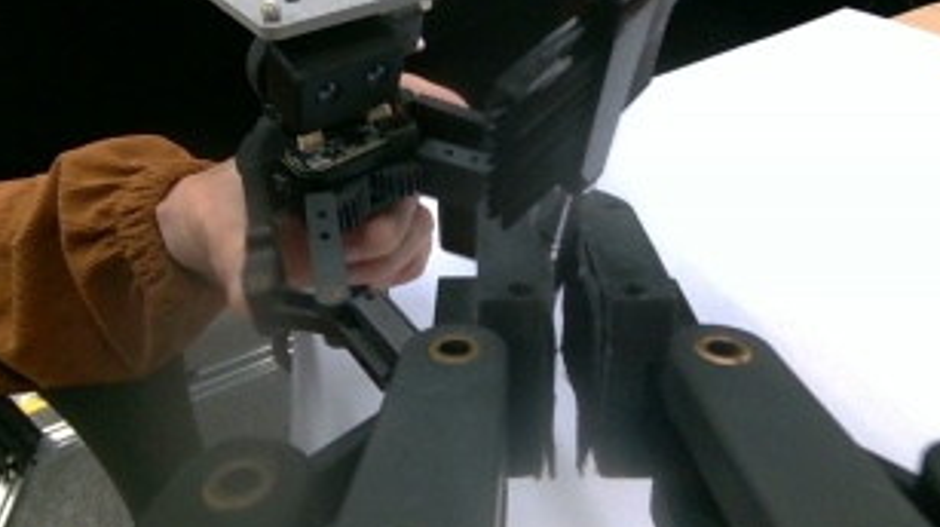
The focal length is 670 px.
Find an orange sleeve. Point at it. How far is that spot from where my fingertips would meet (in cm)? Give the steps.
Where the fingertips would meet: at (541, 238), depth ≈ 11.2 cm
Orange sleeve: at (19, 289), depth ≈ 30.7 cm
Ahead = object depth − fingertip depth = 30.7 − 11.2 = 19.5 cm
Right of the fingertips ≈ -22.7 cm
Down from the fingertips ≈ 3.5 cm
Straight-line distance = √(ahead² + right² + down²) = √(19.5² + (-22.7)² + 3.5²) = 30.1 cm
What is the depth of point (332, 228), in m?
0.210
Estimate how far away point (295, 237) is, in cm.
22.3
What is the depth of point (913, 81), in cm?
45.1
